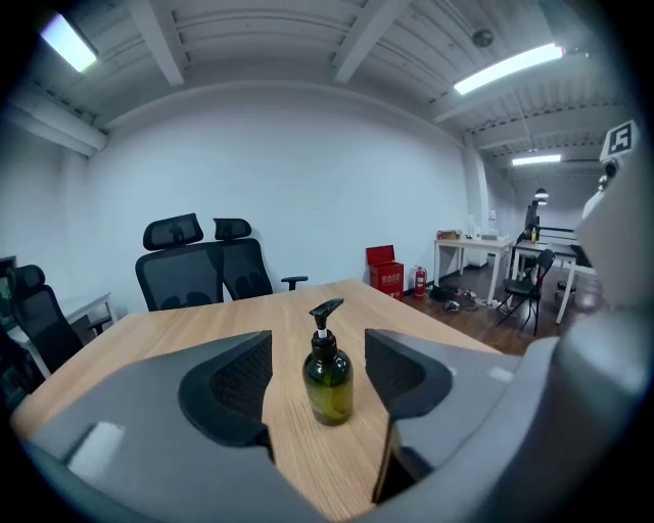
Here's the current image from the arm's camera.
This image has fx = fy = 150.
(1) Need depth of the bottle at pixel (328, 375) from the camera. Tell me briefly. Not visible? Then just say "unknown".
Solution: Roughly 11 centimetres.
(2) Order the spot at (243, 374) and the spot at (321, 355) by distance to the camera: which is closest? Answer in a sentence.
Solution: That would be the spot at (243, 374).
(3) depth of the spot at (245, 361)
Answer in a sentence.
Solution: Its depth is about 6 centimetres.
